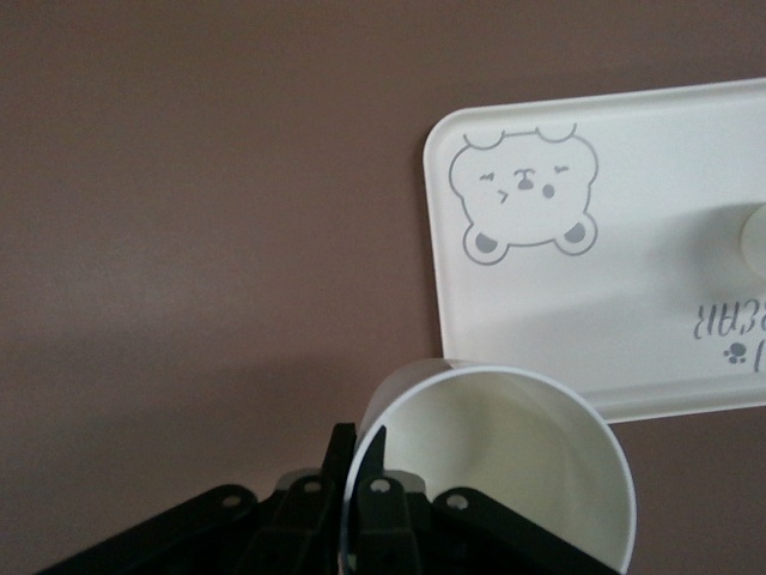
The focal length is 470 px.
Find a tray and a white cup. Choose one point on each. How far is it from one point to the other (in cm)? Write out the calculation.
Tray: at (589, 216), depth: about 31.8 cm
White cup: at (498, 430), depth: about 19.6 cm
Difference in the image plane: about 14.4 cm
Depth difference = 31.8 - 19.6 = 12.2 cm
Distance = sqrt(difference in the image plane^2 + depth difference^2) = sqrt(14.4^2 + 12.2^2) = 18.9 cm
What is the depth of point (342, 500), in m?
0.126
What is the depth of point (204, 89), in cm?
31.4
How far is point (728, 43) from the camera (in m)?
0.316
